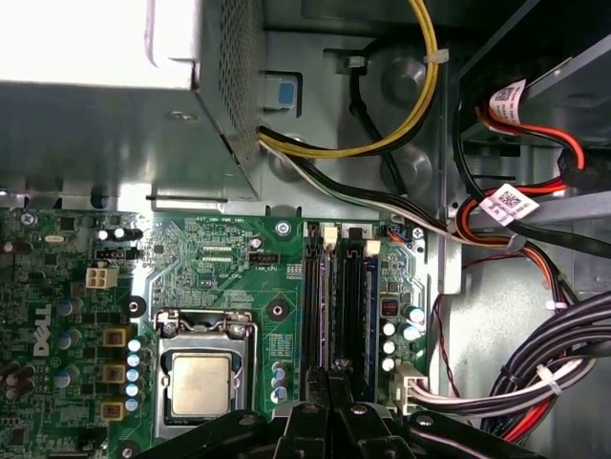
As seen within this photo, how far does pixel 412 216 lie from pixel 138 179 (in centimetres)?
13.2

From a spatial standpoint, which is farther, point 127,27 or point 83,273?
point 83,273

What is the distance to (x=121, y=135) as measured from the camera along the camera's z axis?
8.9cm

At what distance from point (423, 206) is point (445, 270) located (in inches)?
1.50

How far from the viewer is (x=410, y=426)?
0.321 feet

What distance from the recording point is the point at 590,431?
0.23m

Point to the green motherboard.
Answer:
[220,257]

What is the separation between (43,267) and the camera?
7.73 inches

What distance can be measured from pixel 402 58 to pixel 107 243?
19.6 cm

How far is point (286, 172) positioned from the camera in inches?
8.40

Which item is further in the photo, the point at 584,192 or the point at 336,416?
the point at 584,192

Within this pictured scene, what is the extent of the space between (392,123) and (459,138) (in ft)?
0.23

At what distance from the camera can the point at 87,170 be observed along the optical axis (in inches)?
5.31

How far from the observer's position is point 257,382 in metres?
0.20

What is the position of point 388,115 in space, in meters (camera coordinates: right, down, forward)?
(0.049, -0.069, 0.219)

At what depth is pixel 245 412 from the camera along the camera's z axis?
0.10 meters

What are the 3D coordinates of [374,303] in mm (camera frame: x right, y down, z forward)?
(35, 34, 190)

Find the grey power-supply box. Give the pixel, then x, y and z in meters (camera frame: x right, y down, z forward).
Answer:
[115, 96], at (-0.033, -0.024, 0.065)

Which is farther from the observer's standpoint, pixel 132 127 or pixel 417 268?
pixel 417 268

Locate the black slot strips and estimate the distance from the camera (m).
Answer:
(355,306), 0.194 m
